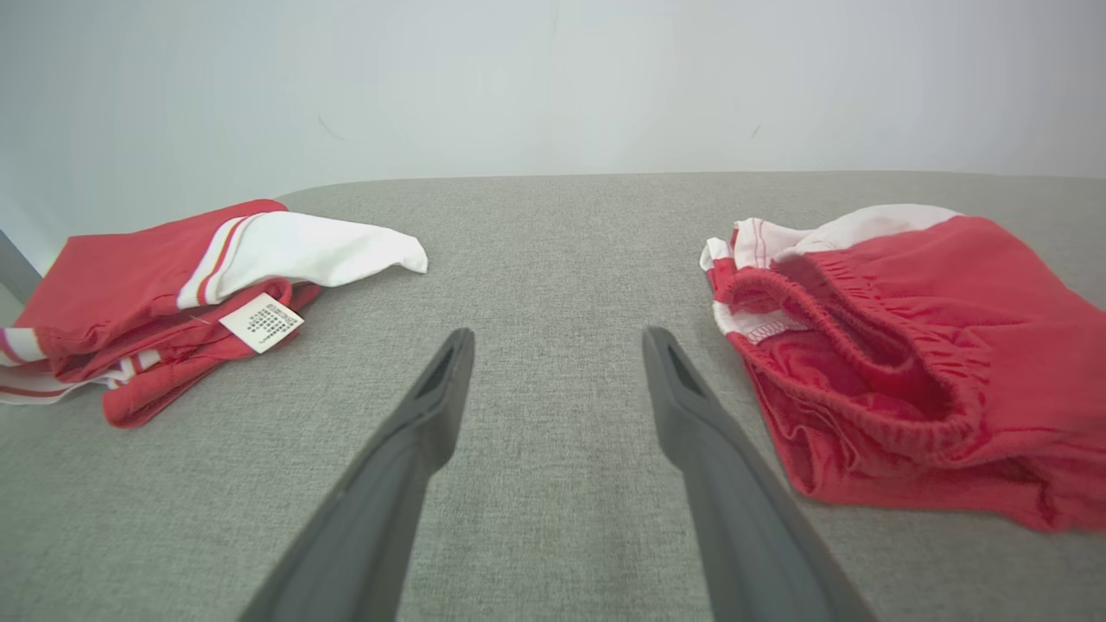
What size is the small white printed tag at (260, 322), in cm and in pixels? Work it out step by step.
True span ~ 2.7 cm
Edge pixels: (239, 339), (282, 305)
Apparent span = sqrt((282 - 239)**2 + (339 - 305)**2) = 55 px
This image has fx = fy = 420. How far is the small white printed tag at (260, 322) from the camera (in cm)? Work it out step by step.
Distance from the camera = focal length * true span / apparent span = 420 * 2.7 / 55 = 20.6 cm
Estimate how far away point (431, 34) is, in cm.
52.7
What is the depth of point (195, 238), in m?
0.26
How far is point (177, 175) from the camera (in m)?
0.65
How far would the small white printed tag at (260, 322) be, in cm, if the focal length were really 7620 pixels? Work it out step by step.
Distance from the camera = focal length * true span / apparent span = 7620 * 2.7 / 55 = 374.1 cm
